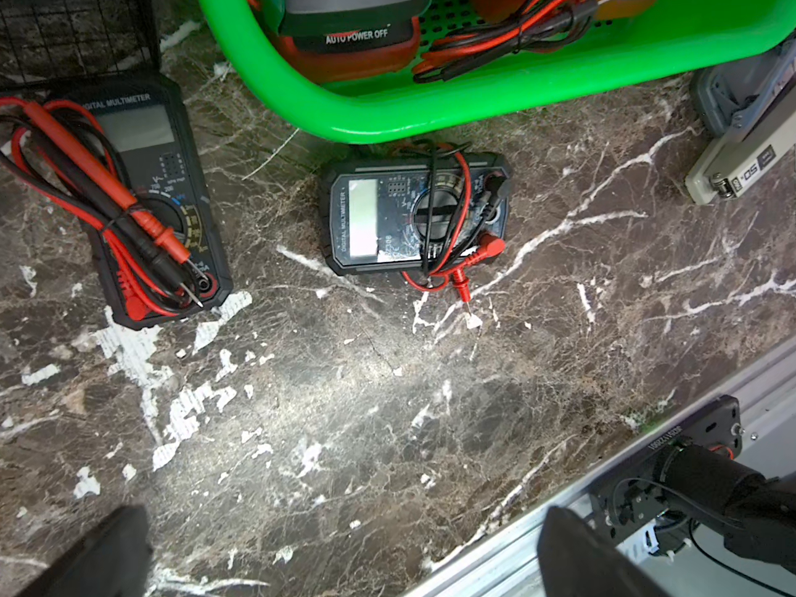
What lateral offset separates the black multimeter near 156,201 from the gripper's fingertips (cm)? 9.9cm to the left
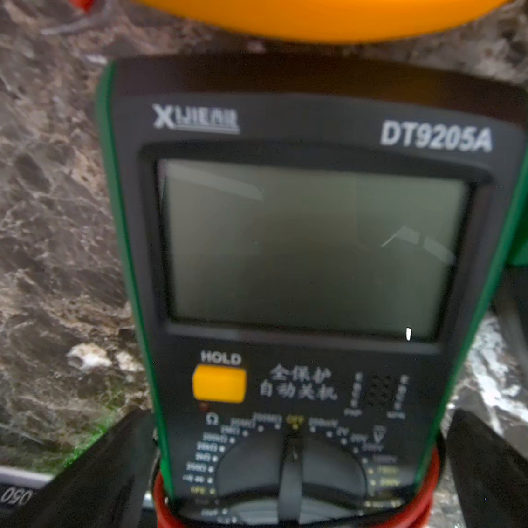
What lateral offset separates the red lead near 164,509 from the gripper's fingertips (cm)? 4.1cm to the left
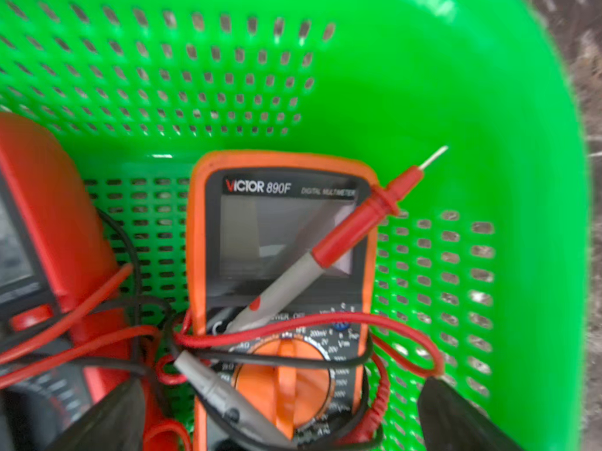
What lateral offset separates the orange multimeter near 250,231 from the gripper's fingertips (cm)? 1.3cm to the left
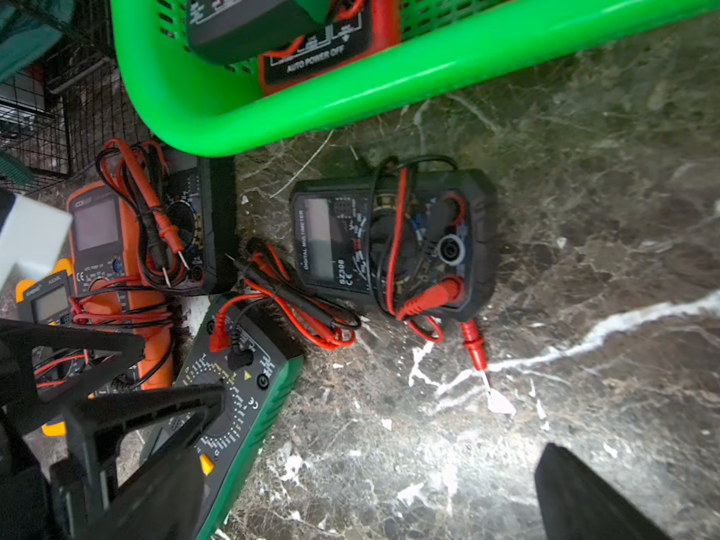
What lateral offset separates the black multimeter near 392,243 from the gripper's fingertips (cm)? 1.1cm to the right
